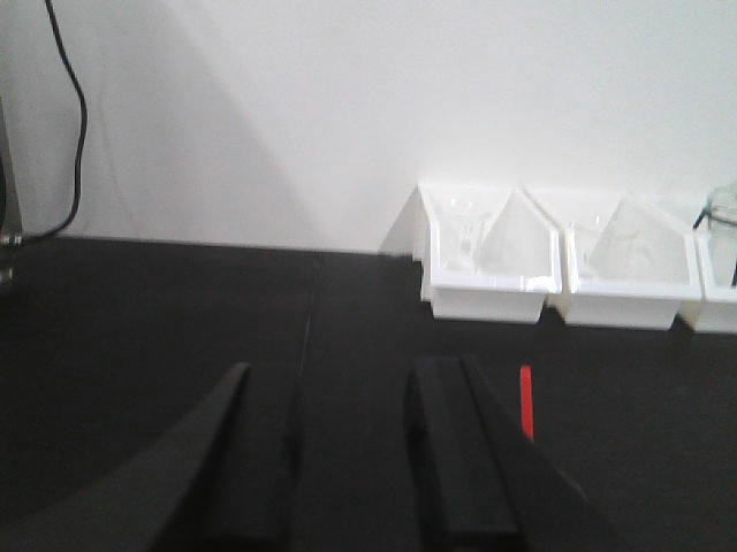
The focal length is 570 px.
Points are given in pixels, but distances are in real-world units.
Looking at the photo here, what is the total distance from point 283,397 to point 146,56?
795mm

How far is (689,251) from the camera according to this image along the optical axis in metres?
0.675

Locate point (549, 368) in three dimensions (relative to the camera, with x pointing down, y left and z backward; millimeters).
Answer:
(123, -207, -603)

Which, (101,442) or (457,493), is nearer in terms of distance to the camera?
(457,493)

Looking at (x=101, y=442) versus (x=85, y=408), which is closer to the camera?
(x=101, y=442)

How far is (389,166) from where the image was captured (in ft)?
2.753

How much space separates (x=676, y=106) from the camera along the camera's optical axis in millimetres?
807

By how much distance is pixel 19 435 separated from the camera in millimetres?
466

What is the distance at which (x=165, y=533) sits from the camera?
0.062 meters

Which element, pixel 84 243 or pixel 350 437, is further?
pixel 84 243

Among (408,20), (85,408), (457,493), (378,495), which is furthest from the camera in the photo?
(408,20)

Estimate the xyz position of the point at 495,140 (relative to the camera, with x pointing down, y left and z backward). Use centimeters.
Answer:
(-16.2, -20.6, -82.5)

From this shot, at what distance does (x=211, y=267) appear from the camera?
799mm

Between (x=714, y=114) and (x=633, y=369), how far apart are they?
0.435 m

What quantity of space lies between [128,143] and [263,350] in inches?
16.22

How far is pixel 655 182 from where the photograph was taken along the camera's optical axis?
0.848m

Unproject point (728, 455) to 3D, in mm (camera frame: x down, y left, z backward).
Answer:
(174, -320, -489)

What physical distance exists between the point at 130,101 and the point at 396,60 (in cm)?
37.7

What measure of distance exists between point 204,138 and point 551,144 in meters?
0.501

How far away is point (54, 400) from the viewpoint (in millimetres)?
512

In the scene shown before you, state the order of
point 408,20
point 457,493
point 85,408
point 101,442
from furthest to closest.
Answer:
point 408,20
point 85,408
point 101,442
point 457,493

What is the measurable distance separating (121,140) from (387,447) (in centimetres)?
59.9

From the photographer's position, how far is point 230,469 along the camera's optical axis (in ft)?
0.263
